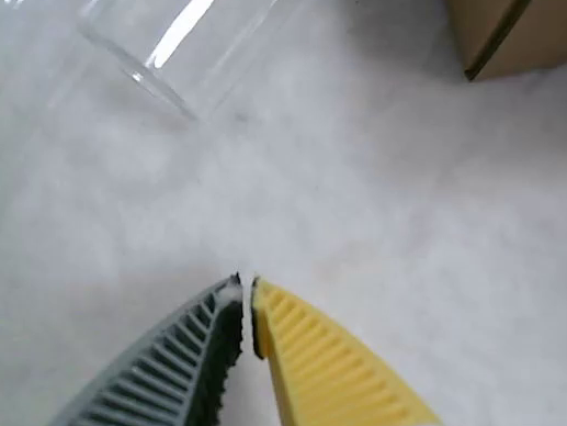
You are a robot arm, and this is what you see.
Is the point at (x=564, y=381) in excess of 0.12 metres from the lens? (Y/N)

Y

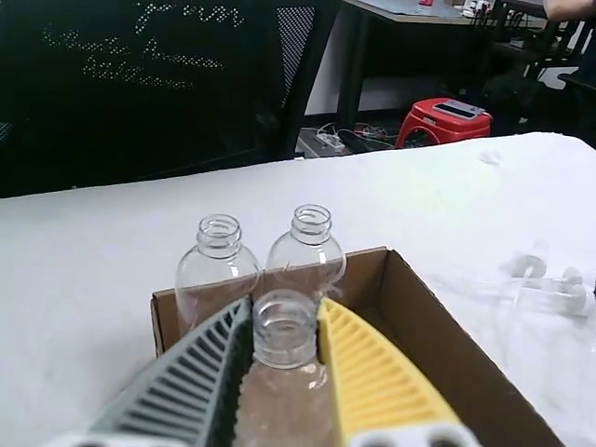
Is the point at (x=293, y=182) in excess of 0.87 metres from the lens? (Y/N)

N

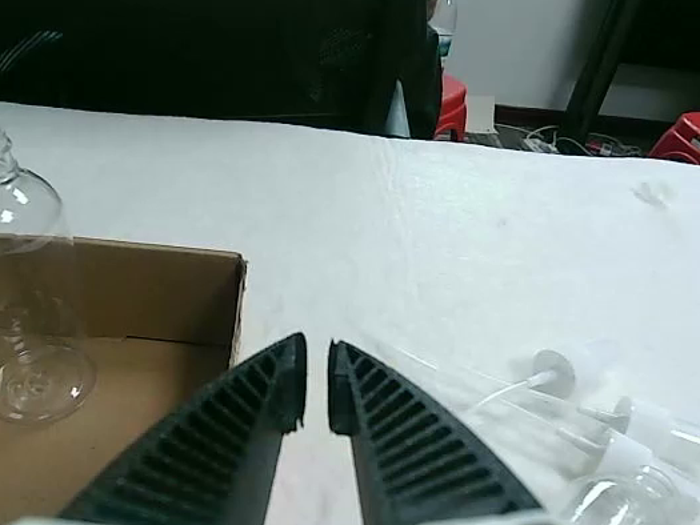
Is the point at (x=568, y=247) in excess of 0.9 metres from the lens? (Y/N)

N

